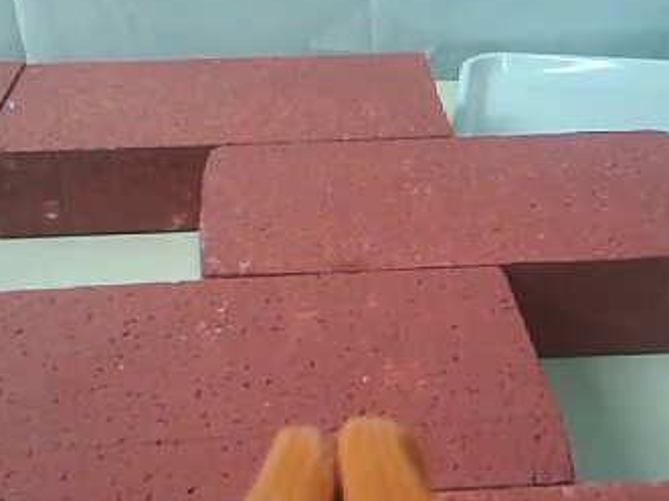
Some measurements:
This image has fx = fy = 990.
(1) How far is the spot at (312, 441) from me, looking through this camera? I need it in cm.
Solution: 11.1
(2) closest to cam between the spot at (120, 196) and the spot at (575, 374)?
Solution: spot at (575, 374)
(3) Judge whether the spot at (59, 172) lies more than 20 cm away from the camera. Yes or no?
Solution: yes
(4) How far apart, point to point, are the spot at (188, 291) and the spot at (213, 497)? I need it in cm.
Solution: 10.8
